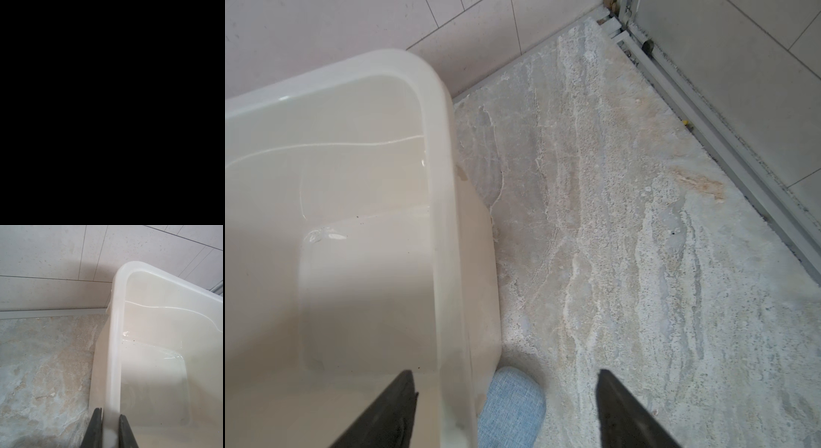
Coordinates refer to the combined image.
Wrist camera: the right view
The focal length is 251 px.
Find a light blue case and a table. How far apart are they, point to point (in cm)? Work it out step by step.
Light blue case: pixel (512, 403), depth ≈ 24.3 cm
Table: pixel (639, 233), depth ≈ 26.7 cm
Gap across the image ≈ 20.6 cm
Depth gap = 26.7 - 24.3 = 2.4 cm
Distance = √(gap across the image² + depth gap²) = √(20.6² + 2.4²) = 20.7 cm
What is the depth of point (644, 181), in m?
0.280
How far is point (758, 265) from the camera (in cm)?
23.4
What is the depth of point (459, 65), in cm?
35.9
